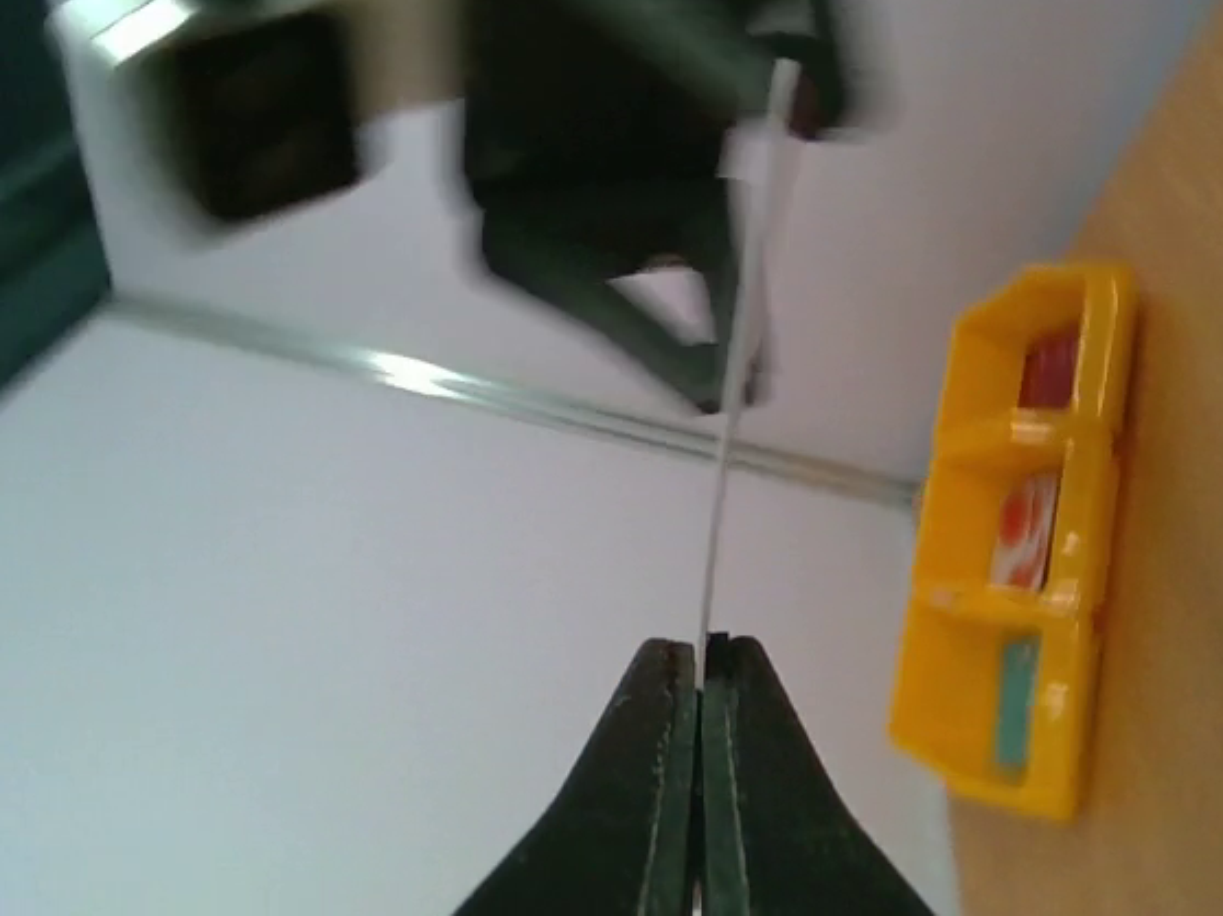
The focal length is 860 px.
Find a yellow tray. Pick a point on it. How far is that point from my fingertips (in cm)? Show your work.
Where the fingertips would meet: at (700, 687), depth ≈ 9.5 cm
Yellow tray: at (952, 728), depth ≈ 65.3 cm
Forward = object depth - fingertip depth = 65.3 - 9.5 = 55.8 cm
Right of the fingertips ≈ 19.7 cm
Down from the fingertips ≈ 23.0 cm
Distance = sqrt(forward^2 + right^2 + down^2) = sqrt(55.8^2 + 19.7^2 + 23.0^2) = 63.5 cm
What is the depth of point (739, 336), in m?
0.17
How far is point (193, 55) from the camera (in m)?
0.14
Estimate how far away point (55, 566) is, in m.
0.73
